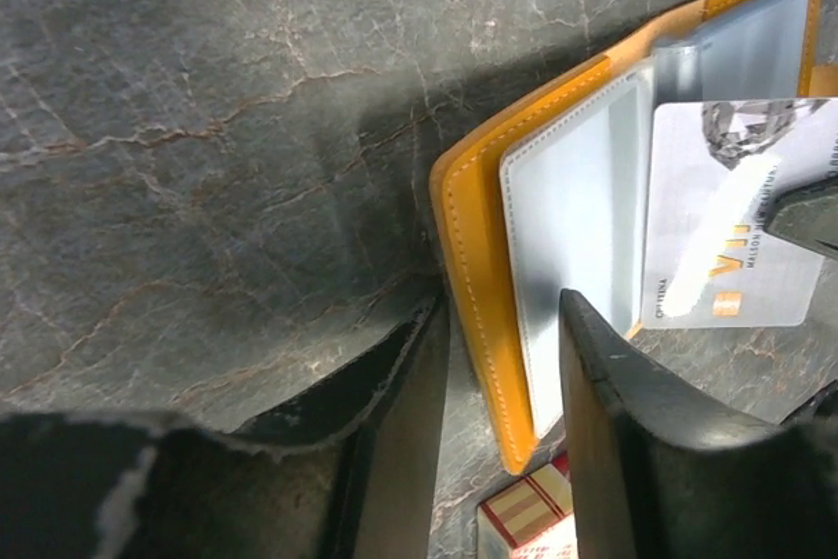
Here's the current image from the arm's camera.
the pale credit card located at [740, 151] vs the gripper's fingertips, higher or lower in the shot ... higher
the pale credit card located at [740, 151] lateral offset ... right 6.5 centimeters
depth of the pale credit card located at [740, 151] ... 16.1 centimeters
